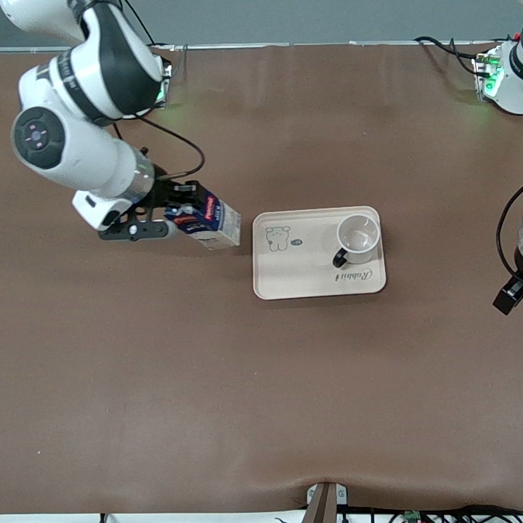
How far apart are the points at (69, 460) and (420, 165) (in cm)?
103.8
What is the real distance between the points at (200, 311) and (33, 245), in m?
0.452
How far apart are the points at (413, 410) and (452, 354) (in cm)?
15.0
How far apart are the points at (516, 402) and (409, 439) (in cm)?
24.2
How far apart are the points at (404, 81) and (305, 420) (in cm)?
91.8
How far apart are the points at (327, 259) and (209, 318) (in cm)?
30.2
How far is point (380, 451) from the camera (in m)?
0.982
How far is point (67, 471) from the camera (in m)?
0.984
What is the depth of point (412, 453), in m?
0.980
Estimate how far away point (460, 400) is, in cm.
100.8
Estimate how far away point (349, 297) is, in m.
1.095
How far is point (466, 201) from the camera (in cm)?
118.2
